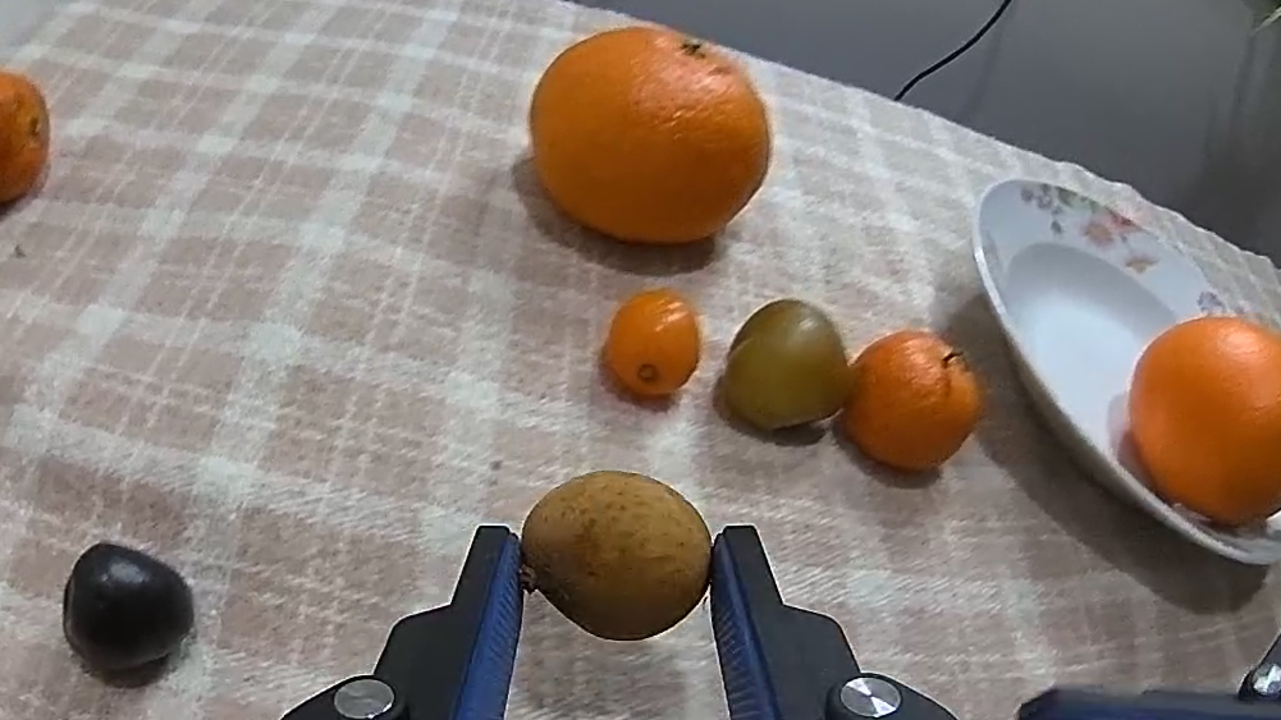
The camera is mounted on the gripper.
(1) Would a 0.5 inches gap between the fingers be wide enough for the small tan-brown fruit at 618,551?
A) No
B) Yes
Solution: A
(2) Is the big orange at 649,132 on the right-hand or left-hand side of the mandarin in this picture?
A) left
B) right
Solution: A
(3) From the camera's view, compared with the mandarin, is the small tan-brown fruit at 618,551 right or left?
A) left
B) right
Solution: A
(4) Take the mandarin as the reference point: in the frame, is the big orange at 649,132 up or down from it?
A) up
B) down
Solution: A
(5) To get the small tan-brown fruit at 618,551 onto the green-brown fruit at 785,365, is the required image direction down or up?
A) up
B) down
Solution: A
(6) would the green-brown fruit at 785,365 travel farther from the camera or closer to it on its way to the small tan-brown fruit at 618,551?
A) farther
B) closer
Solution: B
